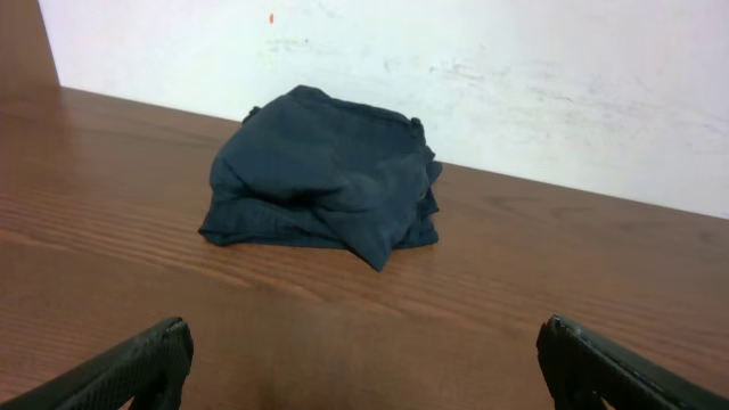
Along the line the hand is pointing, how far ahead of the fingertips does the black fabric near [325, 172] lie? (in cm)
25.3 cm
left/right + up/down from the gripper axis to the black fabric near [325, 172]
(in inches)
1.5 in left, 2.1 in down
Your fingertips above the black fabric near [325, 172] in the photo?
no
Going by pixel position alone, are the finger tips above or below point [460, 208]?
below
